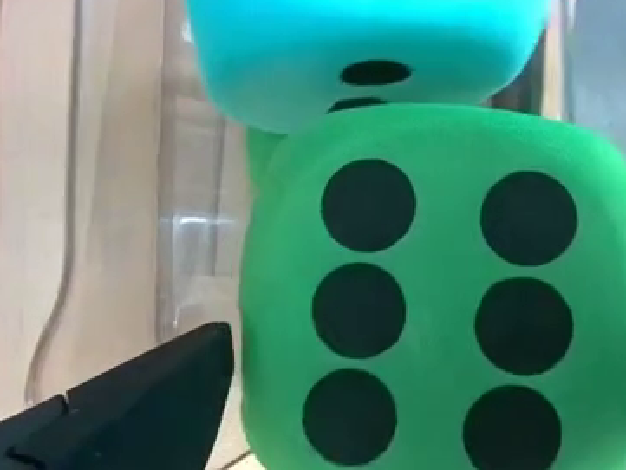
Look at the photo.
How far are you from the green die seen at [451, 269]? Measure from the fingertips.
18 millimeters
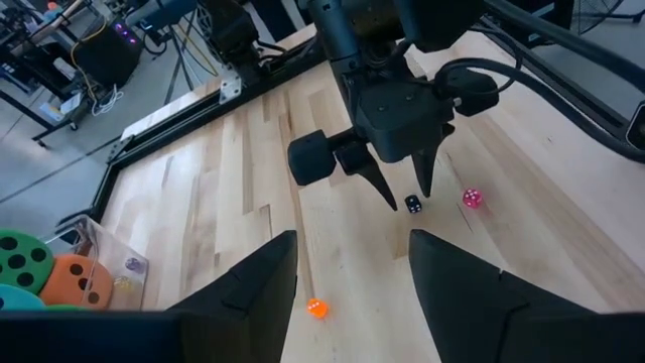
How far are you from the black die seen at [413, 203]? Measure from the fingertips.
239 millimeters
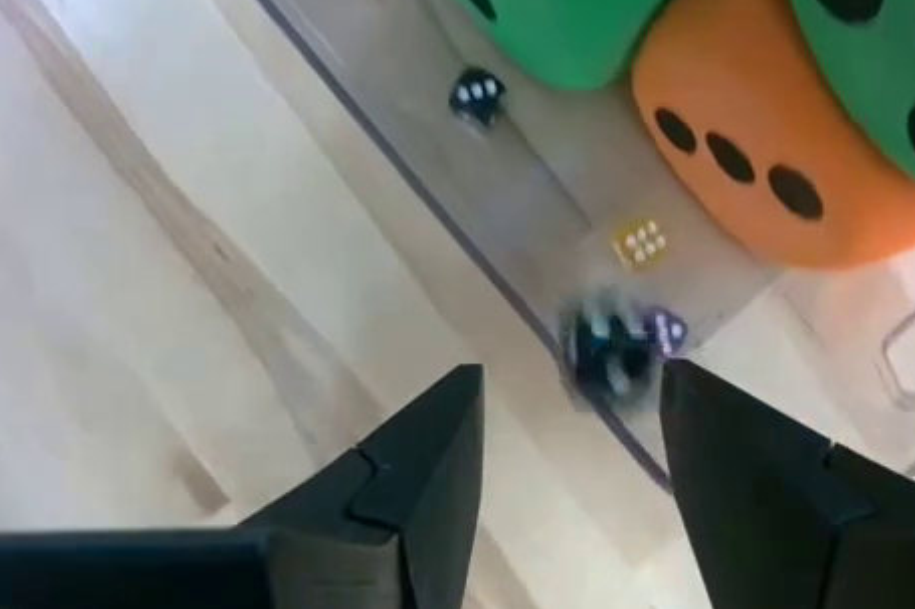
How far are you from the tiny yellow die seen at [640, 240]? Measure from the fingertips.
115 millimeters
